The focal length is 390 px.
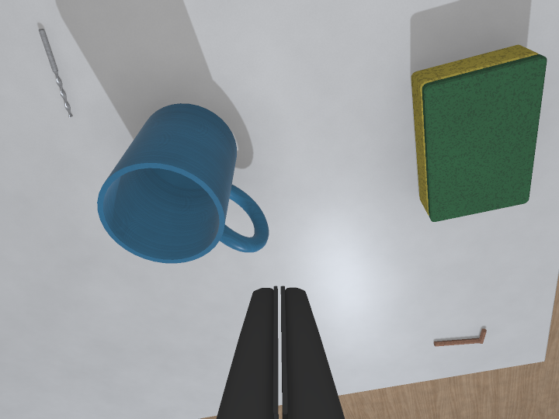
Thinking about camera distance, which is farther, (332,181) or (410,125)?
(332,181)

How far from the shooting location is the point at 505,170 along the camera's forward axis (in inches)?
9.99

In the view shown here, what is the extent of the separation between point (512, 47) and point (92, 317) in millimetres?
412

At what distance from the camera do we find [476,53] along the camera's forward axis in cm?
23.9

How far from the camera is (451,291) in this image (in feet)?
1.195

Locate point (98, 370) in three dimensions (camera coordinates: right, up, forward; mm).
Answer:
(-204, -182, 436)

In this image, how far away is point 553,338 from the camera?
68.50 inches

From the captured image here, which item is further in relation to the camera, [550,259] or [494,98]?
[550,259]

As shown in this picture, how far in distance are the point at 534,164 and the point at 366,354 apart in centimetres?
25.3

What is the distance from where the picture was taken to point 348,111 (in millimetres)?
260

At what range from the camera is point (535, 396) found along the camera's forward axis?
203.0 cm

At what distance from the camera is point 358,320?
38.8 cm

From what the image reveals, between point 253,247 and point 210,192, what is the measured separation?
56 millimetres

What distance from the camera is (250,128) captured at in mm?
267

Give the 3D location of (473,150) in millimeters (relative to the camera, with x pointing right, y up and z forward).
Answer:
(123, 38, 245)

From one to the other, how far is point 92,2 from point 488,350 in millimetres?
473

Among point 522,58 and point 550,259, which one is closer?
point 522,58
